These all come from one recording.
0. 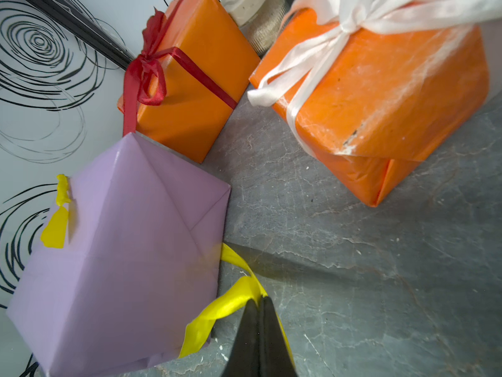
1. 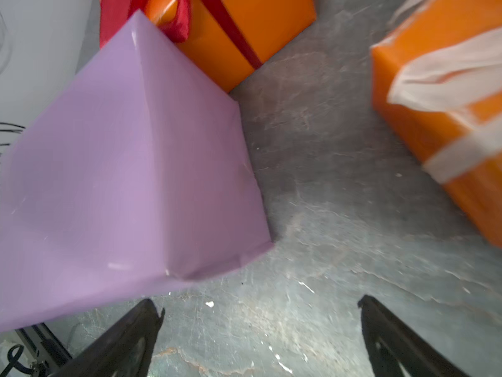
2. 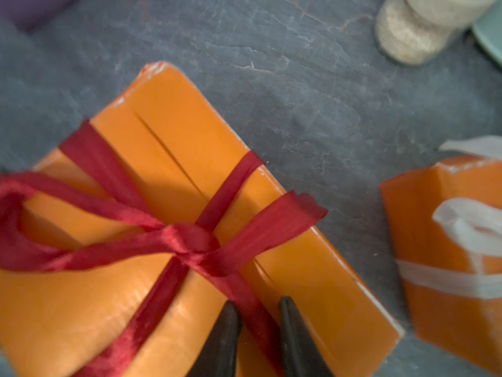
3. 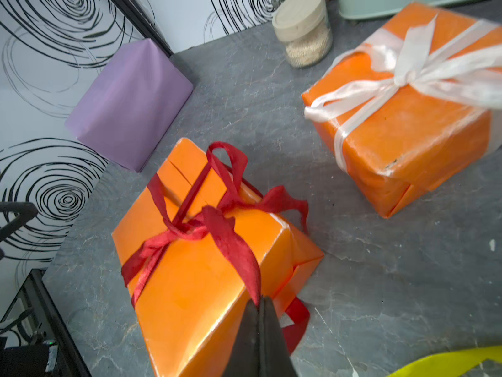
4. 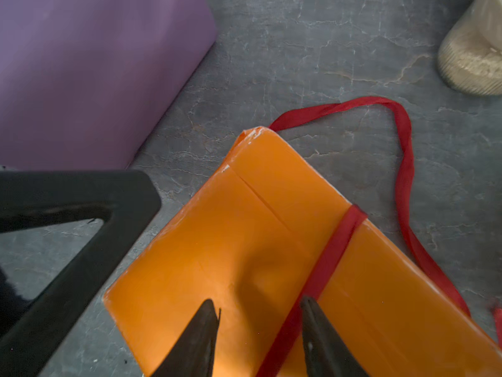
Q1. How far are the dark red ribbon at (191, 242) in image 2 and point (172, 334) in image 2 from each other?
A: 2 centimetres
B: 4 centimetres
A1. B

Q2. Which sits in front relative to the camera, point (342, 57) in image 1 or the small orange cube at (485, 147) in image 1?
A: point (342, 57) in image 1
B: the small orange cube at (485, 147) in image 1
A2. B

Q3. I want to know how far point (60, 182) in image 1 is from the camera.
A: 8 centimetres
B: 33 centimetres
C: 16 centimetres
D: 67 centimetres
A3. C

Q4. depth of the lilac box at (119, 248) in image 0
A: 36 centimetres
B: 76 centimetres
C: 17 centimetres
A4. C

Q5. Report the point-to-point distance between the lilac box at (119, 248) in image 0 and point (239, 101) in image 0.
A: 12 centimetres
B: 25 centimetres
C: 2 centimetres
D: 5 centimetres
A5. B

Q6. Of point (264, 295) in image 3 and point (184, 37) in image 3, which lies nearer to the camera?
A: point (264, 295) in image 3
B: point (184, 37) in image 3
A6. A

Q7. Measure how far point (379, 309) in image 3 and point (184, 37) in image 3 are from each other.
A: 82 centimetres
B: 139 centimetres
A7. A

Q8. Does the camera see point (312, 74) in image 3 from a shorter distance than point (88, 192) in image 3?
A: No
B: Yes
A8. B

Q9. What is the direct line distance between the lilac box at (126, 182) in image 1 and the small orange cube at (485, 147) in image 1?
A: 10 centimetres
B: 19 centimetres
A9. B

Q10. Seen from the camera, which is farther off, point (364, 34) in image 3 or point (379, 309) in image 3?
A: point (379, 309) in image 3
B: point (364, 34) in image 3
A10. B

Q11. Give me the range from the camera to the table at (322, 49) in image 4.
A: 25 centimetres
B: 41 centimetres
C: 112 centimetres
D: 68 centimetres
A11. A

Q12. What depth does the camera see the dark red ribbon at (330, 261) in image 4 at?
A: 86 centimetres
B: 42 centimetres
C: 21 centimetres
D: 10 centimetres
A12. D

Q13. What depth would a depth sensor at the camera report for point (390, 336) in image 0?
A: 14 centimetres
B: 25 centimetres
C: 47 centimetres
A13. A

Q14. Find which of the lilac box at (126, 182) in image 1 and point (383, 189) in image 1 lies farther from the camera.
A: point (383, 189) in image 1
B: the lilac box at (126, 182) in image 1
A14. A

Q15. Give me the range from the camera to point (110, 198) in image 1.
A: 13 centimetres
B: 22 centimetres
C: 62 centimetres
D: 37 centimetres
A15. A

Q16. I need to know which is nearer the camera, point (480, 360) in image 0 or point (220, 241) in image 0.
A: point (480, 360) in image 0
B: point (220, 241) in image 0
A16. A

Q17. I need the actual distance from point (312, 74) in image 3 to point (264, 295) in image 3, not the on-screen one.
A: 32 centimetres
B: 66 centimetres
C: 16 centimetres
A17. A

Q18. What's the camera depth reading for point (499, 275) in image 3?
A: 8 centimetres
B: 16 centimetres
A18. B

